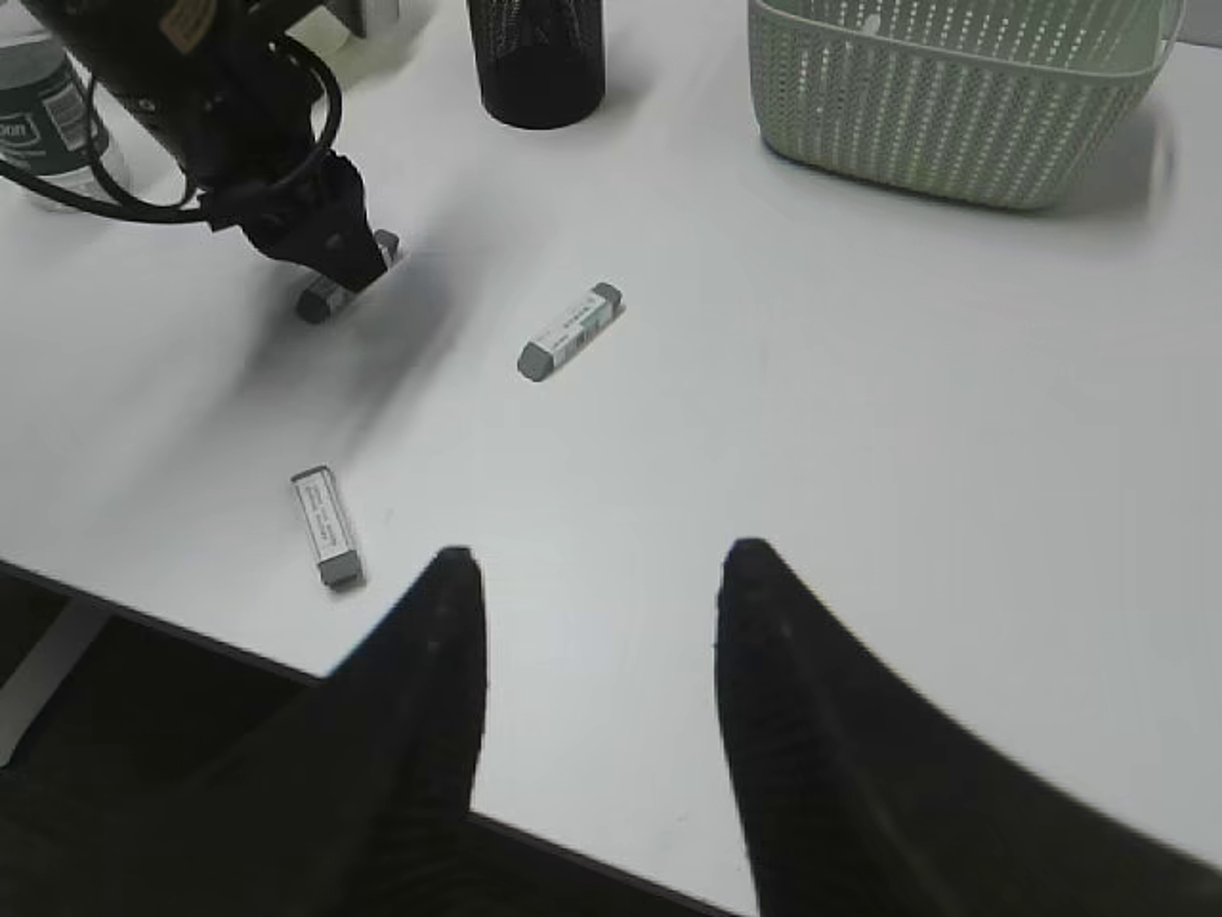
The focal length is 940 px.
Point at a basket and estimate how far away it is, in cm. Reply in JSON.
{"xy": [955, 94], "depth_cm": 45.6}
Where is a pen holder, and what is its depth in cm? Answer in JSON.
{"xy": [541, 58], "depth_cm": 52.4}
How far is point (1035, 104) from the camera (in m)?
0.446
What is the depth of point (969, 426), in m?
0.416
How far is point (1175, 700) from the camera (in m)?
0.340
